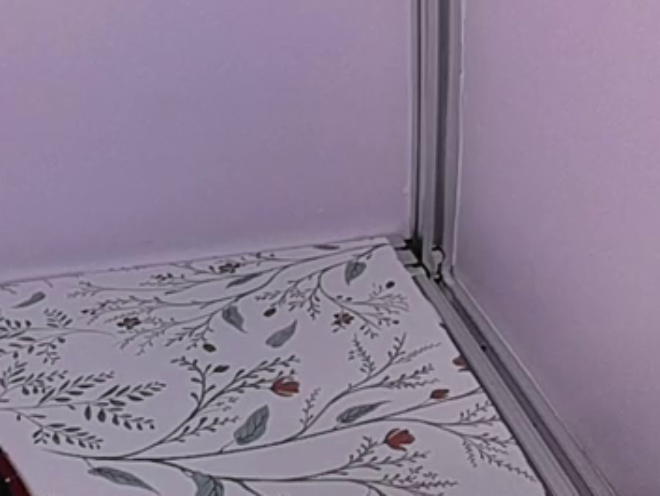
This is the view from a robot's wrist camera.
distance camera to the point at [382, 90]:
49 cm
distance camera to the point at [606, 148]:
30 cm
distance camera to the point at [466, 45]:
44 cm
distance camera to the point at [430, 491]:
28 cm
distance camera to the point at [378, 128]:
50 cm
